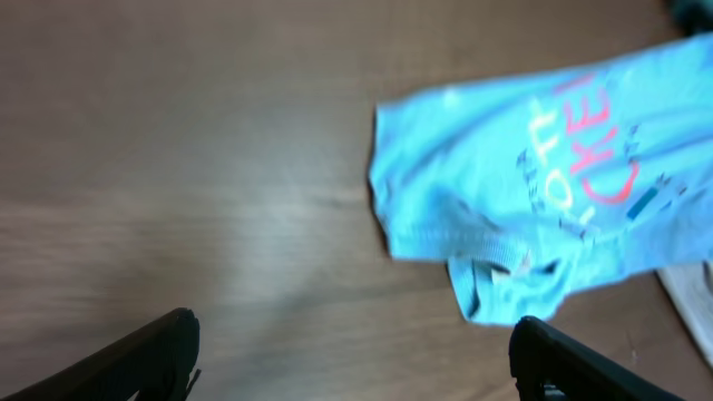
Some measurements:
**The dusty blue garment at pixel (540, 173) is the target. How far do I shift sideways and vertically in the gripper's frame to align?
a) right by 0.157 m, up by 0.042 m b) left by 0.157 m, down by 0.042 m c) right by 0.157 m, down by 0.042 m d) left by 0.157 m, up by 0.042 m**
c

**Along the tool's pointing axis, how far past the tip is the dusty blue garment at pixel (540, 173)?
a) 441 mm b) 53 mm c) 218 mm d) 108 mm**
c

